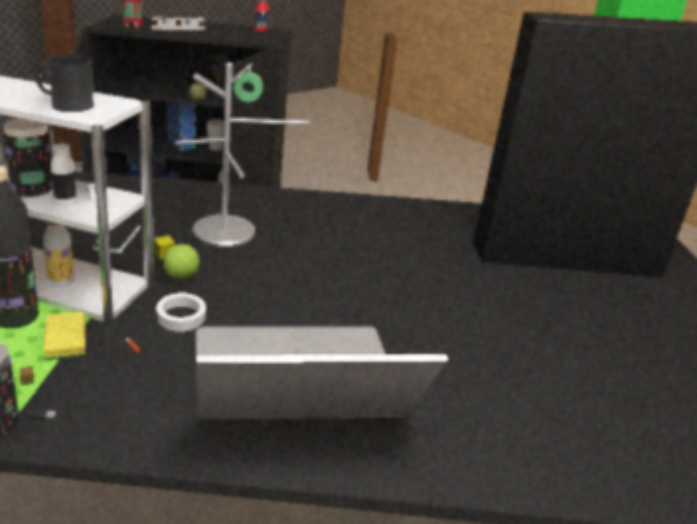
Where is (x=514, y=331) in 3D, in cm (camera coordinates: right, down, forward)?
(32.4, 13.6, 143.5)

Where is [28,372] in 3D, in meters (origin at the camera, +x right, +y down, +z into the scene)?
(-0.544, 0.189, 1.093)

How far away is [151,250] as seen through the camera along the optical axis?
135.7 centimetres

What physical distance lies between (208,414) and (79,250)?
635 millimetres

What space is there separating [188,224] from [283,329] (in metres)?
0.498

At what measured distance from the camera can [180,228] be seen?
1642 mm

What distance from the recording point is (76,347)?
1164 millimetres

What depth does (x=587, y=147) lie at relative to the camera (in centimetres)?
153.3

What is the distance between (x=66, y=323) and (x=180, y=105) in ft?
5.054

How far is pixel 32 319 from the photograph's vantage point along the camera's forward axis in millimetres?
1240

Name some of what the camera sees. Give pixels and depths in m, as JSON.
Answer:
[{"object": "sponge", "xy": [64, 337], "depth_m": 1.180}, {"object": "bottle", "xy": [6, 254], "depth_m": 1.140}, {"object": "mug", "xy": [68, 84], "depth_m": 1.089}]

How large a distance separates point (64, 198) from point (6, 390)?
0.403 metres

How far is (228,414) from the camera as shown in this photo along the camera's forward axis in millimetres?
1088

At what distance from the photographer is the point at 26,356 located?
45.63 inches

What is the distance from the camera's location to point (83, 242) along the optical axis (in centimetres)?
152.8
